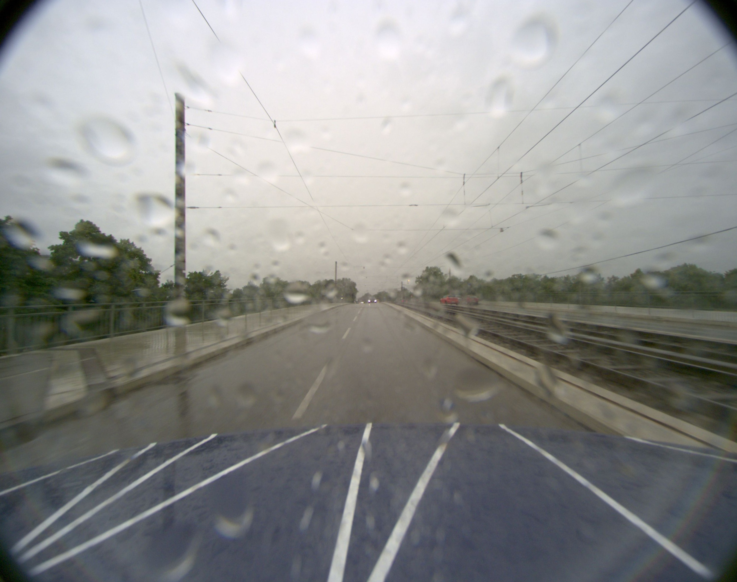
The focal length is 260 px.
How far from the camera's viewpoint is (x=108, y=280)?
113 feet

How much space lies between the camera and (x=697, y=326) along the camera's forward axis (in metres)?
12.9

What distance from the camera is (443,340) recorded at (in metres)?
8.37

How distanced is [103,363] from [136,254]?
5806cm

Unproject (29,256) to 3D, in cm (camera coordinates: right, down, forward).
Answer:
(-2913, -320, 2215)

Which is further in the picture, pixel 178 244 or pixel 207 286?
pixel 207 286

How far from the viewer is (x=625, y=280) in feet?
236

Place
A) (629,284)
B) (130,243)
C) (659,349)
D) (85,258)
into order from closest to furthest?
1. (659,349)
2. (85,258)
3. (130,243)
4. (629,284)

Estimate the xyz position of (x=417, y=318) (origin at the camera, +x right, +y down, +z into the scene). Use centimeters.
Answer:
(268, 141, 1464)

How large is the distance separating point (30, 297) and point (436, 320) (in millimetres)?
33595

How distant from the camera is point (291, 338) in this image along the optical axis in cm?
999

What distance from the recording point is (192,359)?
21.4 ft

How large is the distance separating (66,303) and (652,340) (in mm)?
45982

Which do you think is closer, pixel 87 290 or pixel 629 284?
pixel 87 290

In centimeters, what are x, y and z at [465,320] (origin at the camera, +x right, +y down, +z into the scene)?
(517, 145, 1407)

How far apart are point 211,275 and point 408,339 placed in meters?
50.1

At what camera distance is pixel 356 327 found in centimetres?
1271

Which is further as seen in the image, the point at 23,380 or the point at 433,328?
the point at 433,328

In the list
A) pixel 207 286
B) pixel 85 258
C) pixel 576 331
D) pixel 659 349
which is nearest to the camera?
pixel 659 349

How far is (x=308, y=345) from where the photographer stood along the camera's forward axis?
8739 mm

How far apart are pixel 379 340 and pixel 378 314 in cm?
1181

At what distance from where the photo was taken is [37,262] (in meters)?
22.0

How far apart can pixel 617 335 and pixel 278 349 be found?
11.3 metres
